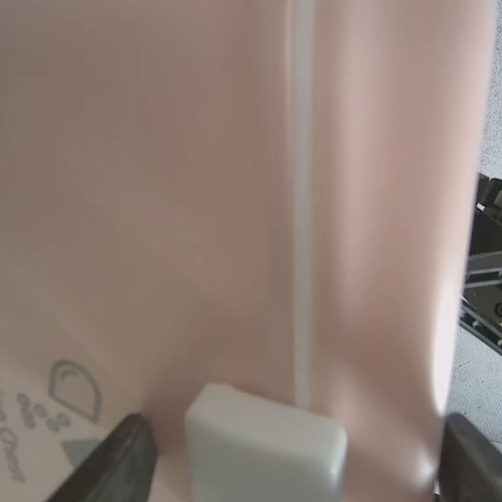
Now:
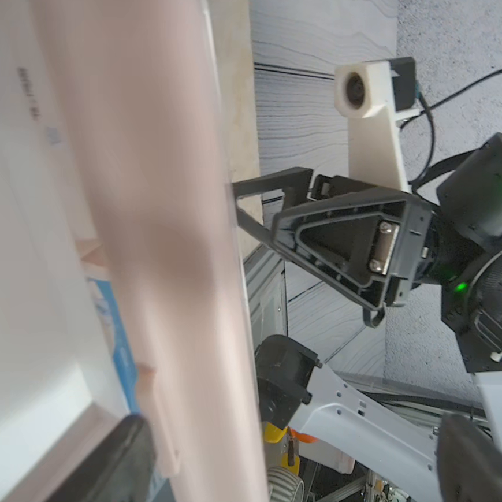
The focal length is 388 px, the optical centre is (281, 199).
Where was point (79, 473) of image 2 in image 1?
on the gripper
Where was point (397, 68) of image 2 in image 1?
moved
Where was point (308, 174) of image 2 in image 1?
moved
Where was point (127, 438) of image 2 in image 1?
on the gripper
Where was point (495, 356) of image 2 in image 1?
moved
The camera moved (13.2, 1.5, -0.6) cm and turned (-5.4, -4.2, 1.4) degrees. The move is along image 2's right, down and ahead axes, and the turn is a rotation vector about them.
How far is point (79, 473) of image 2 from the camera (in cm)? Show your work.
Same point in image 1: it moves with the camera, so can't triangulate
Depth by eye ≈ 7.1 cm
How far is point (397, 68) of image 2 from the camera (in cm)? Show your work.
Same point in image 1: it moved, so can't triangulate
Depth by eye ≈ 24.8 cm
